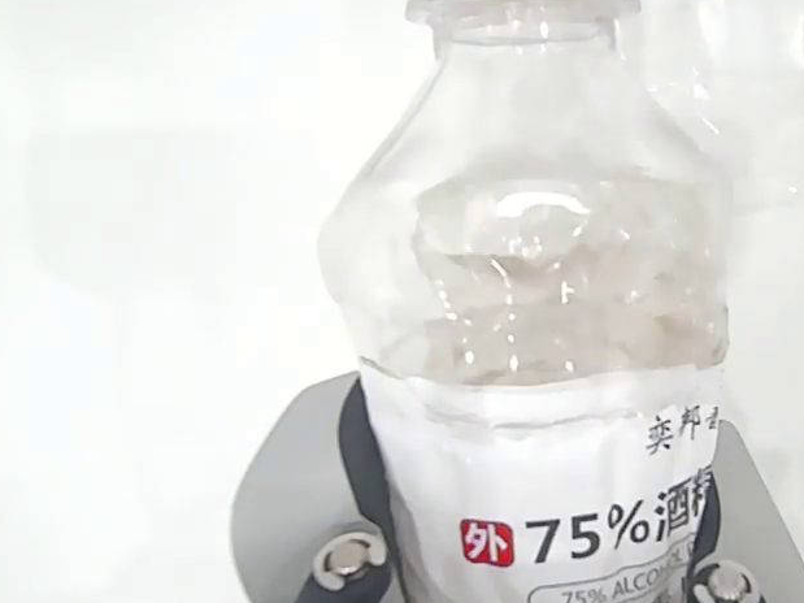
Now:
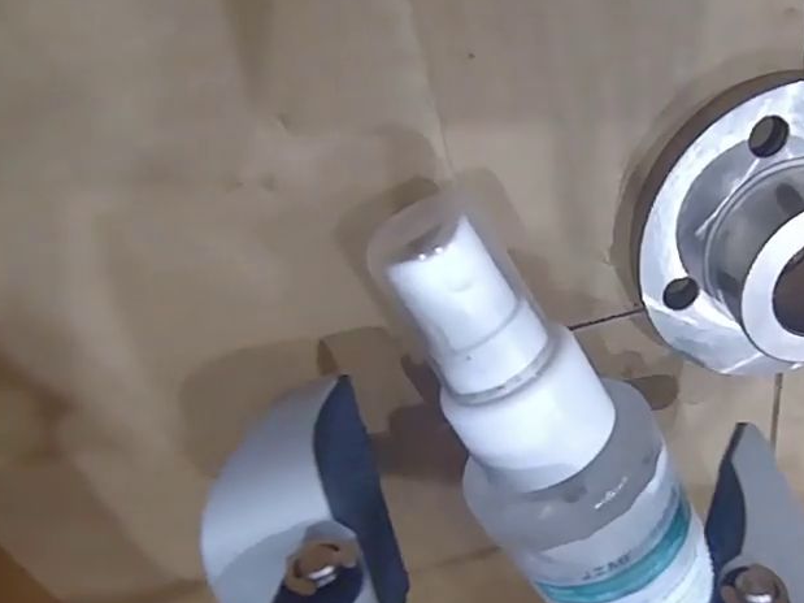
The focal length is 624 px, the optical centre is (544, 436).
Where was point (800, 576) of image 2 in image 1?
moved
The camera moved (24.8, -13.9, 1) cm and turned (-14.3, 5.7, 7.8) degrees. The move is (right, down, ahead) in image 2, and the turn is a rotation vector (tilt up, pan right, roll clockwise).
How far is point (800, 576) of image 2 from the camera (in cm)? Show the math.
Match in image 1: it moved, so can't triangulate
Depth by eye ≈ 9.7 cm
